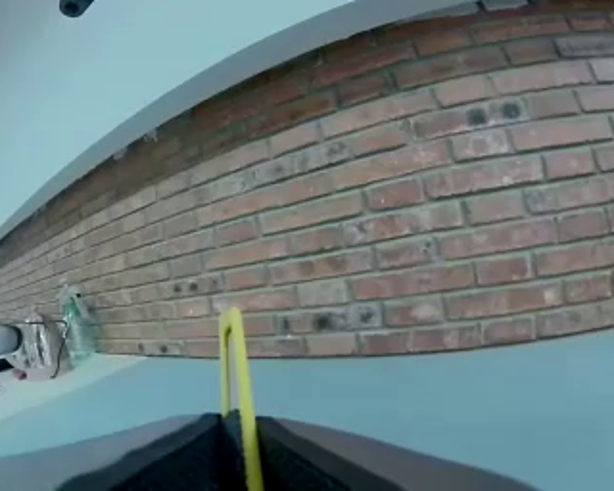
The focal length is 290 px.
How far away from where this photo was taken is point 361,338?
1.952 ft

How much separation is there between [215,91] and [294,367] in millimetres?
647

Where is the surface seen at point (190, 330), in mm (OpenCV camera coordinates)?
(-310, 231, 721)

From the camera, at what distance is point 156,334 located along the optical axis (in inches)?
30.03

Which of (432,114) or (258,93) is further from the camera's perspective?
(258,93)

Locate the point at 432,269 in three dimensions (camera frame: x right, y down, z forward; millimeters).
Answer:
(240, 42, 557)

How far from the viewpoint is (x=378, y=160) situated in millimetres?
581

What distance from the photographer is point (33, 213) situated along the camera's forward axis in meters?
0.980

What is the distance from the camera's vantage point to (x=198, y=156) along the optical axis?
2.295 feet

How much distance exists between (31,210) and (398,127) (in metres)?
1.351

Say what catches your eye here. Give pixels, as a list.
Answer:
- yellow utility knife [233,390]

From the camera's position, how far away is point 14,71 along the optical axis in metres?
0.831

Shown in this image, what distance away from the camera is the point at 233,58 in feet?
1.719

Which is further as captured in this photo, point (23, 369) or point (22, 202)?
point (22, 202)

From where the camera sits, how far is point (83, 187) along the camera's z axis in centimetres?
85.3

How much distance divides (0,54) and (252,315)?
1.943m

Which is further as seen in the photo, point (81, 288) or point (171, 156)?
point (81, 288)

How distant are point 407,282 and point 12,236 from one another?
184.5 centimetres
